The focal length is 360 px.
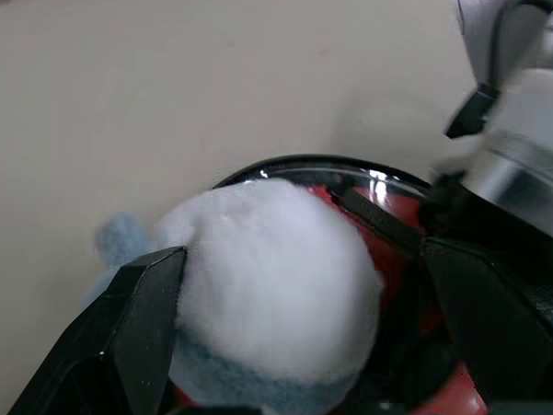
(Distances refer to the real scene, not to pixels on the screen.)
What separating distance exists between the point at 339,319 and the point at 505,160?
2.30 inches

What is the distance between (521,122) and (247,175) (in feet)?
0.405

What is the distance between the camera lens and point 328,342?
10.0cm

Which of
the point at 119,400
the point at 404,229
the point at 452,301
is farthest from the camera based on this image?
the point at 404,229

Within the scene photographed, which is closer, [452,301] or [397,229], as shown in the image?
[452,301]

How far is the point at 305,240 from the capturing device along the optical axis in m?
0.106

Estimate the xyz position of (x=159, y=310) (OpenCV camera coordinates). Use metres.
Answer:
(-0.026, 0.023, 0.080)

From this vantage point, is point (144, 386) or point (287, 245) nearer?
point (144, 386)

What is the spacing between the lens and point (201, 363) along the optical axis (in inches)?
3.69

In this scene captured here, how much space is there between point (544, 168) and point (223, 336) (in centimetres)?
8.4

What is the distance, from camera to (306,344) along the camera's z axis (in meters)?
0.097

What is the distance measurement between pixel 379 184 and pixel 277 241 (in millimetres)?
98

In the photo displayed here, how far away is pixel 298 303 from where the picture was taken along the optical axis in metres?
0.097

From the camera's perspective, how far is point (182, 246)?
0.097 m

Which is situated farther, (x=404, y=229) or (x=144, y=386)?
(x=404, y=229)

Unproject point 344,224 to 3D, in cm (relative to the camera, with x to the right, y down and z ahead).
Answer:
(2.2, 0.5, 11.9)

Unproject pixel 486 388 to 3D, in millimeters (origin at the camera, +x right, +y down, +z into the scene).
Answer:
(43, 37, 74)

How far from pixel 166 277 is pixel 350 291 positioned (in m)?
0.053

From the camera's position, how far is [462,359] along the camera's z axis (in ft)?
0.273

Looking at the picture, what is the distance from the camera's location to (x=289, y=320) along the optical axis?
0.312ft

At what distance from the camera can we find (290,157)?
0.192 m

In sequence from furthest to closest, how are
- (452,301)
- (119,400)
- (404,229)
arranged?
1. (404,229)
2. (452,301)
3. (119,400)

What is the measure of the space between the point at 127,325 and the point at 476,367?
2.84 inches
